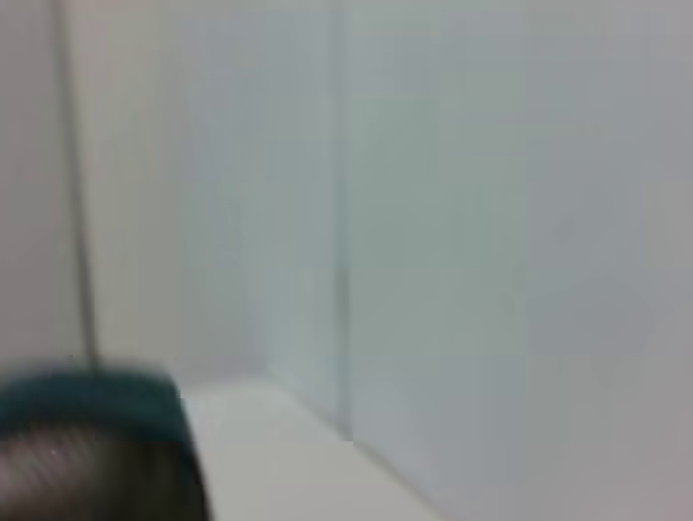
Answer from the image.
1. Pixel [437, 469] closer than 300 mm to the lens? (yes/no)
No
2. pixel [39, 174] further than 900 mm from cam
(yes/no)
Yes
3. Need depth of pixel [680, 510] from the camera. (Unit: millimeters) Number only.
406
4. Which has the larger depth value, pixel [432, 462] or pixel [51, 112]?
pixel [51, 112]
